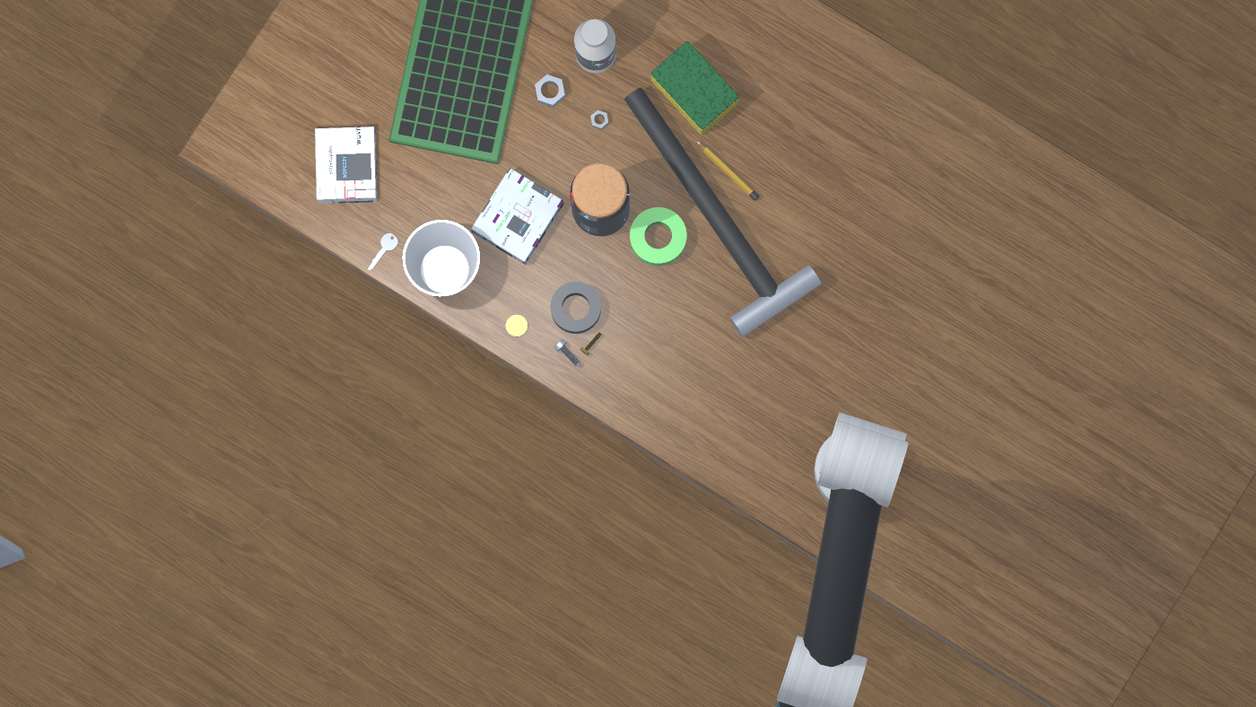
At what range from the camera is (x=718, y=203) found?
15.631 feet

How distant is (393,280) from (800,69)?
0.535 metres

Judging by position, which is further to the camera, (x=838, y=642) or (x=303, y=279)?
(x=303, y=279)

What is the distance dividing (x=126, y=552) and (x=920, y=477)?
1352 millimetres

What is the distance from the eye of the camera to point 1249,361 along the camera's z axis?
4757 millimetres

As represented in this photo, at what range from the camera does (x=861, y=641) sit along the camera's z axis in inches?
220.28

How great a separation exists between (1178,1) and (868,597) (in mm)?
938

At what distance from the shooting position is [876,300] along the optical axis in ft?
15.649

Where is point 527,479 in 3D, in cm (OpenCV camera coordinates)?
(-13.8, 17.2, 562.9)

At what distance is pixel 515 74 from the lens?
15.735 ft

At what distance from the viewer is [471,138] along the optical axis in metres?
4.782

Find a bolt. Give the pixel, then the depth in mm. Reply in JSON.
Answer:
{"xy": [566, 352], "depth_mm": 4752}

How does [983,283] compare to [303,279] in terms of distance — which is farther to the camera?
[303,279]

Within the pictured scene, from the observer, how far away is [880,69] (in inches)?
189.30

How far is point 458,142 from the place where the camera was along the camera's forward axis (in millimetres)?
4782

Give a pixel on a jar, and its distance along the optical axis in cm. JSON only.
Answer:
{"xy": [600, 199], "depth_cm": 466.3}

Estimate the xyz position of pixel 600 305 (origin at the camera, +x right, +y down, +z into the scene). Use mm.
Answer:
(-32, -55, 4752)

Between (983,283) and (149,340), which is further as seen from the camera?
(149,340)

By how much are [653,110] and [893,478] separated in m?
0.670
